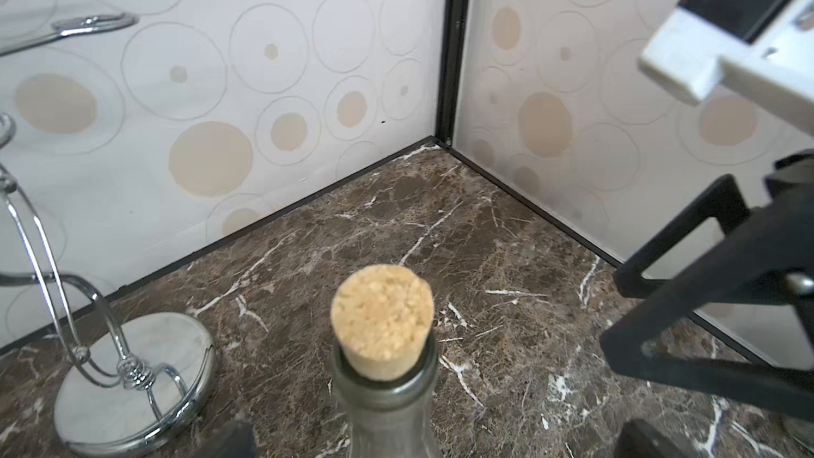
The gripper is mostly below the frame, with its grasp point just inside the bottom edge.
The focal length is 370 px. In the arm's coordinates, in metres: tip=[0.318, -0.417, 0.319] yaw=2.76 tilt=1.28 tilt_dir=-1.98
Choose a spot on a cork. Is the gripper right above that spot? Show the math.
Cork: at (381, 325)
Going straight down, the gripper lands: below the picture
Offset right in the picture ≈ -0.014 m
Offset up in the picture ≈ 0.008 m
Picture right, in the arm's axes = (cos(yaw), sin(yaw)) = (cos(2.76), sin(2.76)) = (-0.928, 0.372)
Picture up, in the arm's axes = (-sin(yaw), cos(yaw)) = (-0.372, -0.928)
Move = offset right × picture right + offset up × picture up = -0.014 × (-0.928, 0.372) + 0.008 × (-0.372, -0.928) = (0.010, -0.013) m
New position = tip + move = (0.318, -0.417) + (0.010, -0.013) = (0.328, -0.430) m
Distance to move = √(0.010² + (-0.013)²) = 0.016 m
Lined up (within 0.02 m)? 0.016 < 0.02, so yes
